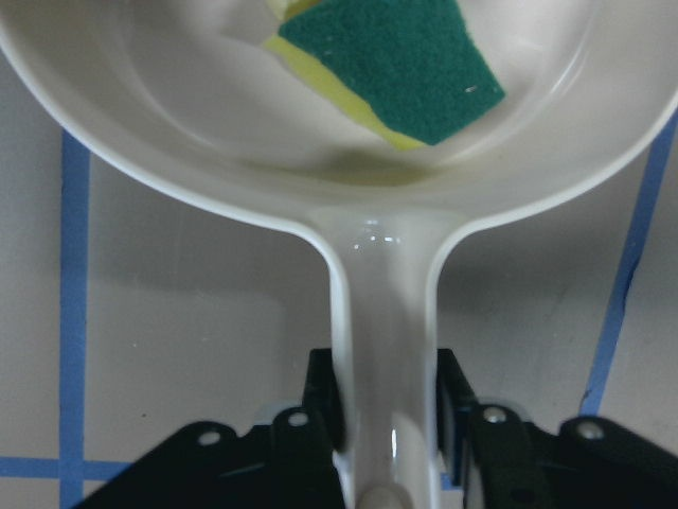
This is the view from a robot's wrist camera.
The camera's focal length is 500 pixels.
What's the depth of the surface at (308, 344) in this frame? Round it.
21 cm.
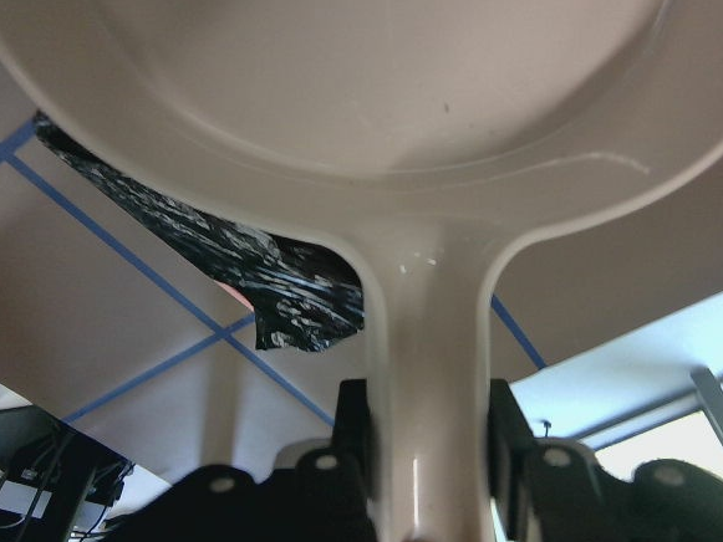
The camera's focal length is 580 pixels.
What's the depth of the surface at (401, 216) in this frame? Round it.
16 cm.
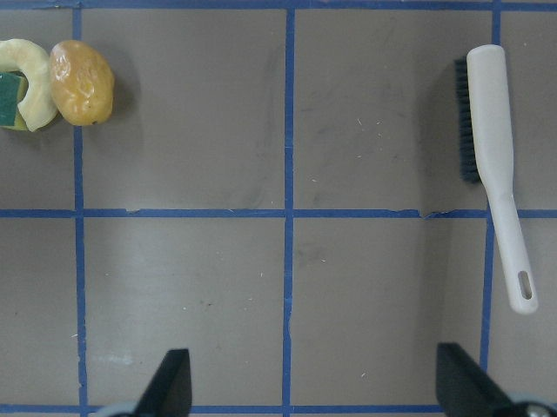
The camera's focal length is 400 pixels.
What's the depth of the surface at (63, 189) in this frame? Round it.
47 cm.
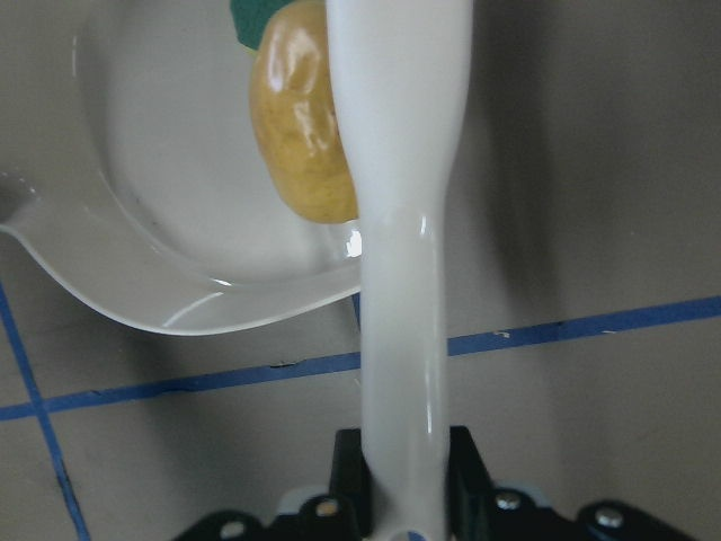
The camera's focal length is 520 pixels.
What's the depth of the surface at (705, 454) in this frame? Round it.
26 cm.
